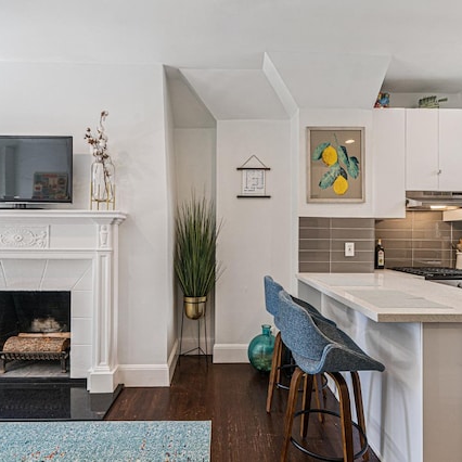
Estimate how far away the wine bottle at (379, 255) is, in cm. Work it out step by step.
Opposite edges: (379, 238), (379, 269)
Real size ≈ 28.7 cm
Apparent size = 269 − 238 = 31 px
Focal length ≈ 370 px
Depth = focal length × real size ÷ apparent size = 370 × 28.7 ÷ 31 = 342.5 cm
